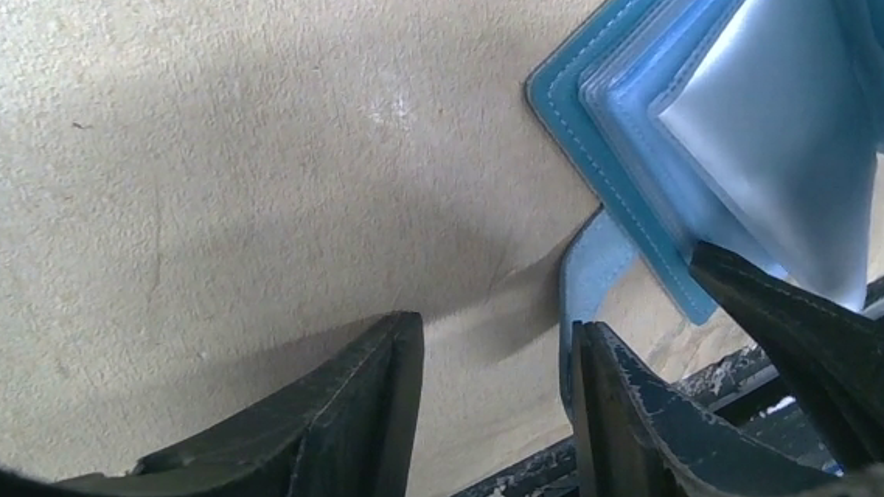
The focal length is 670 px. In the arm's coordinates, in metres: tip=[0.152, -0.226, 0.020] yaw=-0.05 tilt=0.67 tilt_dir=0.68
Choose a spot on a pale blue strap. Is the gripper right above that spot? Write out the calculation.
Pale blue strap: pixel (600, 253)
Spot straight below the gripper: (469, 302)
Gap right in the image ≈ 0.036 m
Gap up in the image ≈ 0.005 m
Image right, in the arm's axes = (cos(yaw), sin(yaw)) = (cos(-0.05), sin(-0.05)) = (0.999, -0.050)
Image up, in the arm's axes = (-sin(yaw), cos(yaw)) = (0.050, 0.999)
Move = gap right × image right + gap up × image up = 0.036 × (0.999, -0.050) + 0.005 × (0.050, 0.999) = (0.036, 0.003) m
Goal = tip + move = (0.152, -0.226) + (0.036, 0.003) = (0.188, -0.223) m
Length of the move = √(0.036² + 0.003²) = 0.036 m
Lined up (within 0.02 m)? 0.036 ≥ 0.02, so no
